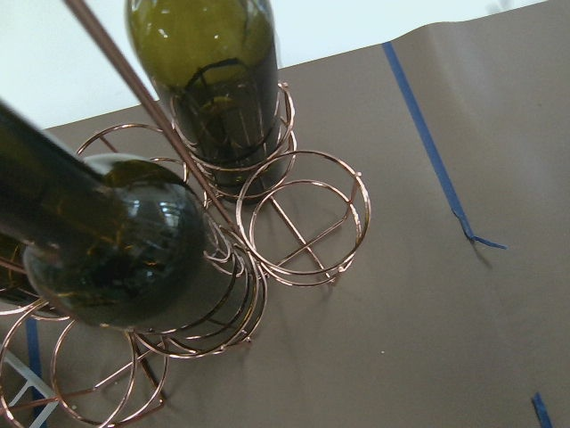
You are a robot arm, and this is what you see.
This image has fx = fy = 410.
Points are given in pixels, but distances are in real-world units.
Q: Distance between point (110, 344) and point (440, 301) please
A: 29.1 centimeters
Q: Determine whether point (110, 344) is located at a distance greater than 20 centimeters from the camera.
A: Yes
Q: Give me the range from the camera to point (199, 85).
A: 20.9 centimeters
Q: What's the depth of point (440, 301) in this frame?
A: 36.1 centimeters
